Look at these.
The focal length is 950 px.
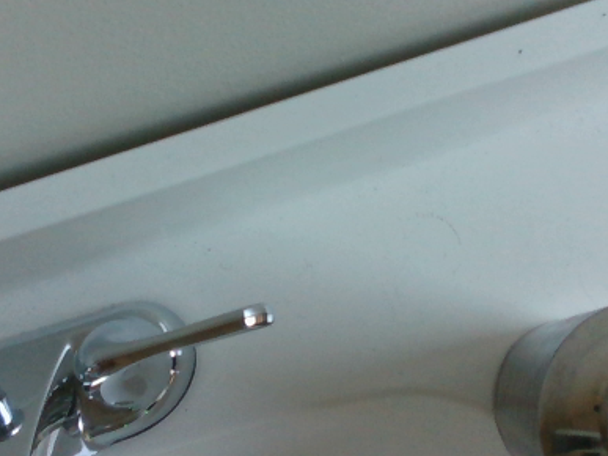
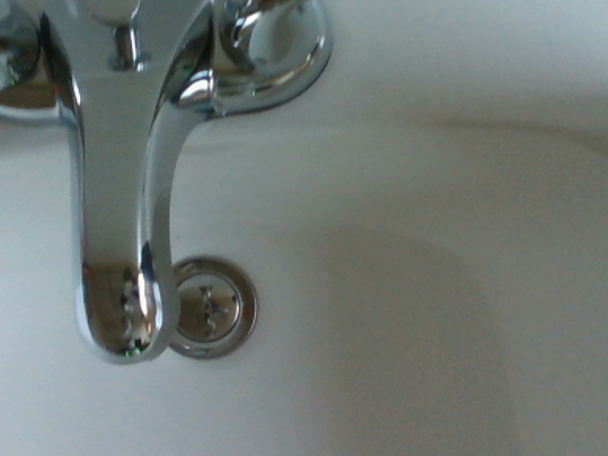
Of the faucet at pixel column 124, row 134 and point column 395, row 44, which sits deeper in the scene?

point column 395, row 44

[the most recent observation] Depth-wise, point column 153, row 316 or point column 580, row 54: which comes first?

point column 153, row 316

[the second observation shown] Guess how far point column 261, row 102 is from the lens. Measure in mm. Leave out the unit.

368

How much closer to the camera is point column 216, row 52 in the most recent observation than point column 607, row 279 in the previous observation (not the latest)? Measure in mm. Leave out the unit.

53

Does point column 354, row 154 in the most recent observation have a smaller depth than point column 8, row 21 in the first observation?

nope

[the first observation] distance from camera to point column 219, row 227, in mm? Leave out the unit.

414

